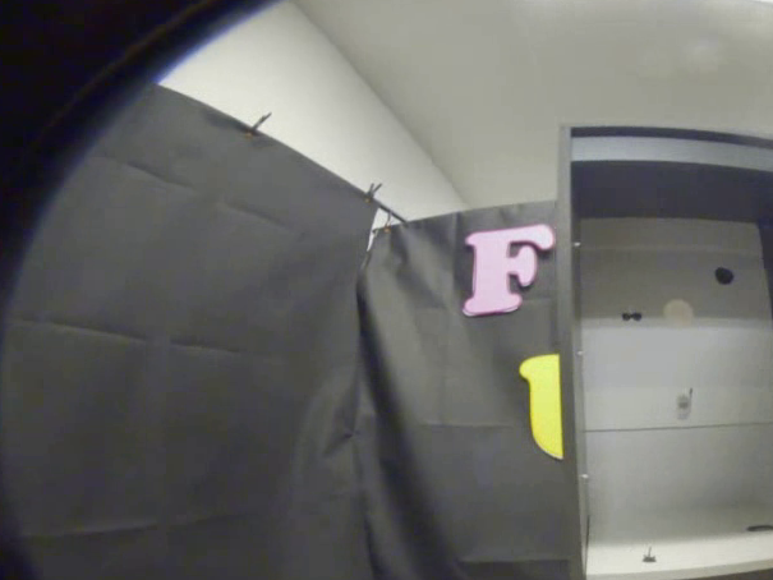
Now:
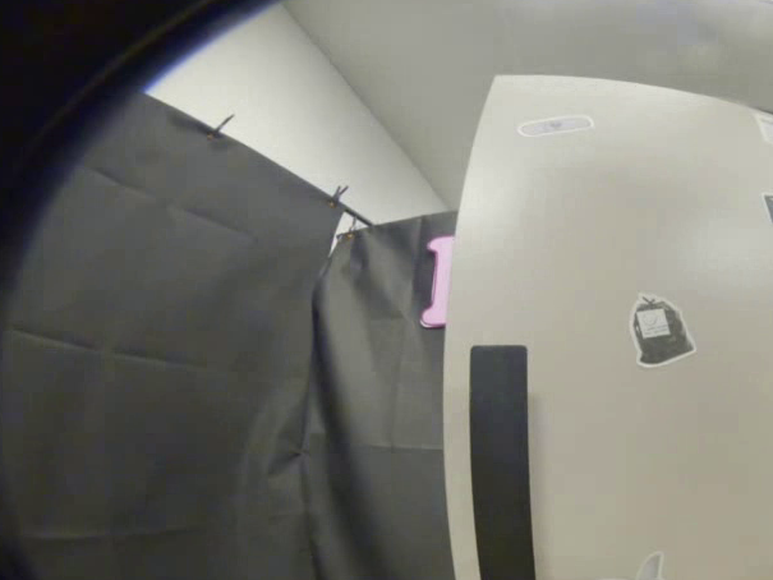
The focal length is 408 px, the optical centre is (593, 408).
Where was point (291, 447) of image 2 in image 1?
[345, 429]
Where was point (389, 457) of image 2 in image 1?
[440, 435]
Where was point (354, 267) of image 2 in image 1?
[395, 260]
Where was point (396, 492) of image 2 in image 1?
[449, 467]
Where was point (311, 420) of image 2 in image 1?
[361, 404]
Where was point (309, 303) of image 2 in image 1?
[353, 294]
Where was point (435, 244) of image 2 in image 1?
[473, 239]
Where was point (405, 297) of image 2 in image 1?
[447, 287]
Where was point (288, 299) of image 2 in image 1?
[334, 291]
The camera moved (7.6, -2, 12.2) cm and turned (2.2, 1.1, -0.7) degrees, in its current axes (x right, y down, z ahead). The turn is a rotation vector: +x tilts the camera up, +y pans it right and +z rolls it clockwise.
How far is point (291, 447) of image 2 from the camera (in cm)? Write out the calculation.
In image 1: (345, 429)
Lens distortion: too large to triangulate
Estimated depth ≈ 87.6 cm
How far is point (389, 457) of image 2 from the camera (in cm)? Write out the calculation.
In image 1: (440, 435)
Lens distortion: too large to triangulate
Estimated depth ≈ 94.6 cm
